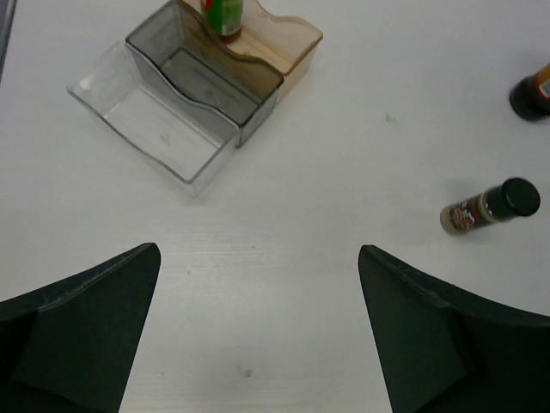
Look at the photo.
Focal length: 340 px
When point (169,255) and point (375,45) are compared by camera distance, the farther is point (375,45).
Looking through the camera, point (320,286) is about 37 centimeters away.
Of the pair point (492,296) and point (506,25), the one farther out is point (506,25).
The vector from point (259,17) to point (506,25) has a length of 40 centimeters.
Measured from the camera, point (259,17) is 42 centimeters away.
